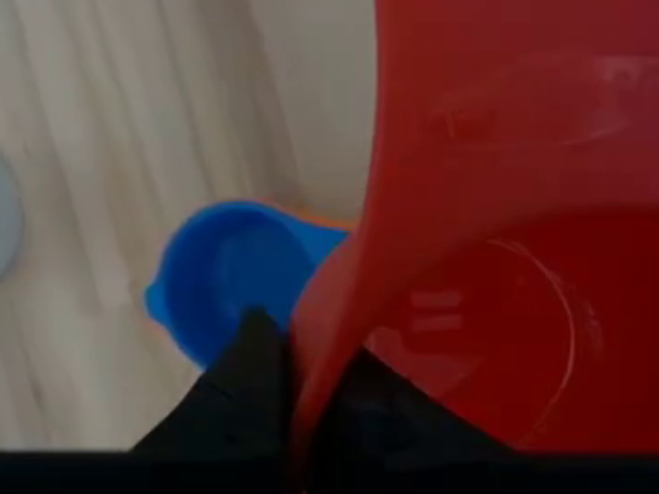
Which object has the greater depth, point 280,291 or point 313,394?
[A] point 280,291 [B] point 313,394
[A]
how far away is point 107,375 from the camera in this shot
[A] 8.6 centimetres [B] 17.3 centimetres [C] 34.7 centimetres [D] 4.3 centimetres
[C]
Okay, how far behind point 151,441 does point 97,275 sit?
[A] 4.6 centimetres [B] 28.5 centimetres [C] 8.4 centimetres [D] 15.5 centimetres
[B]
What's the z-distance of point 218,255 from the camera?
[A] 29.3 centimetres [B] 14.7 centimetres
[A]
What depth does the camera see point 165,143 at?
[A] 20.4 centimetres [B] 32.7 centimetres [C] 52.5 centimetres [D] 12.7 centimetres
[B]
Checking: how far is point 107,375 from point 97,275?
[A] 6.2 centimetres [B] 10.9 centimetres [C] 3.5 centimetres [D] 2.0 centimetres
[A]
